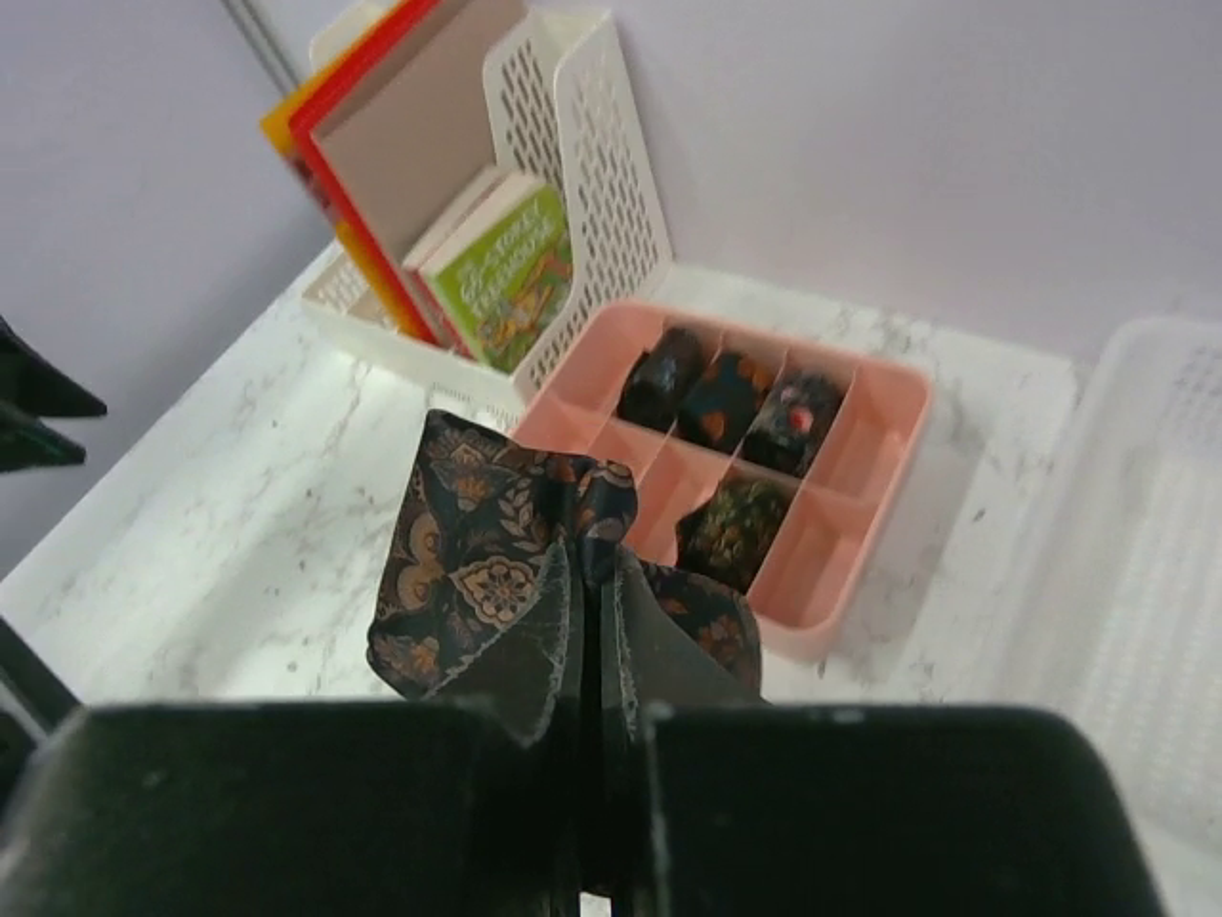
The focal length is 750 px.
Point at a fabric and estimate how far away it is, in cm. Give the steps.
Position in the image: (718, 409)
Endpoints: (697, 444), (750, 360)
Span in pixels = √((750 − 697)² + (444 − 360)²) = 99 px
Physical span ≈ 8.1 cm
Depth = focal length × physical span ÷ span in pixels = 750 × 8.1 ÷ 99 = 61.4 cm
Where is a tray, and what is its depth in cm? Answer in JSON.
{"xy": [808, 577], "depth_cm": 58.4}
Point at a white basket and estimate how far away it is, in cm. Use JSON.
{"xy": [562, 109], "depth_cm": 60.0}
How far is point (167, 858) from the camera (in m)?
0.03
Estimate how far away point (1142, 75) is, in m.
0.44
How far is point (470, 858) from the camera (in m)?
0.03
